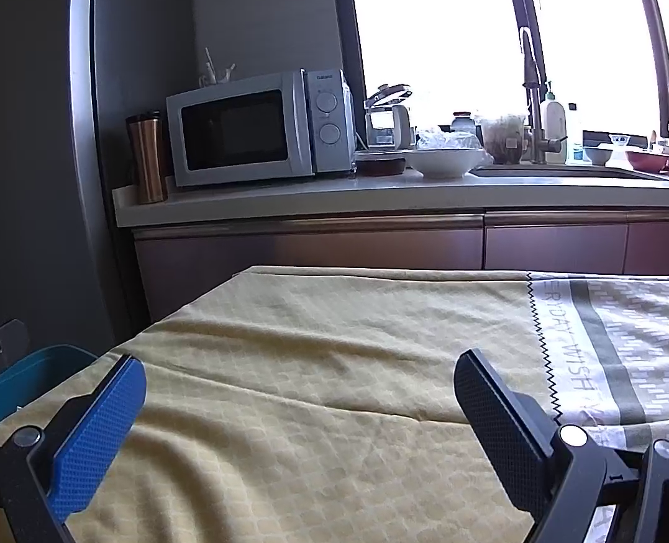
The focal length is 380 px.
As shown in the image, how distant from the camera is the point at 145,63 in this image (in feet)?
2.629

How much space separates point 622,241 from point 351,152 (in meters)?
0.637

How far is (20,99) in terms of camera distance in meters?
0.564

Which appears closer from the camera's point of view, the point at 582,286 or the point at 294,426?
the point at 294,426

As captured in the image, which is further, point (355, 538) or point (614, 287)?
point (614, 287)

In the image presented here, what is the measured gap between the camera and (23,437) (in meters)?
0.057

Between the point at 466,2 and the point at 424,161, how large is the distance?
83.2 cm

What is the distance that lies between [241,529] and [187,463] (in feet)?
0.191

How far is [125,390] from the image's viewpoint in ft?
0.301

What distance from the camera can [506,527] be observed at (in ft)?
0.470

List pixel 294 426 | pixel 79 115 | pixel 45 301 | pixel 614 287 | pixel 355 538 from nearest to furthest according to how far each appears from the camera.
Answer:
pixel 355 538, pixel 294 426, pixel 614 287, pixel 79 115, pixel 45 301

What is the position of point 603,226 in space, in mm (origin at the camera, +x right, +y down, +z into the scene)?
(533, -79, 613)

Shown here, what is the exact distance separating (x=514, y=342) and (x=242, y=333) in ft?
0.800

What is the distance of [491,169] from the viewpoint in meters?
1.001

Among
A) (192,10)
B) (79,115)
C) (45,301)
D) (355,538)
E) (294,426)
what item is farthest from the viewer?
(192,10)

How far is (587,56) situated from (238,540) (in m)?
1.668

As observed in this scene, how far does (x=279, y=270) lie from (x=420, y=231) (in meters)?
0.283

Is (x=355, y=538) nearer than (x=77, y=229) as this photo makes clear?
Yes

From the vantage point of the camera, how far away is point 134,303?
0.792 meters

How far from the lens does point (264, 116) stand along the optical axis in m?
0.799

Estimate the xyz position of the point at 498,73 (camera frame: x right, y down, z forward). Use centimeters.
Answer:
(59.5, -68.2, 112.6)

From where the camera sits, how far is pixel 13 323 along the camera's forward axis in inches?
4.93

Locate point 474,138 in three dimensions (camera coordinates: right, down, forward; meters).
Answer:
(0.428, -0.393, 1.046)
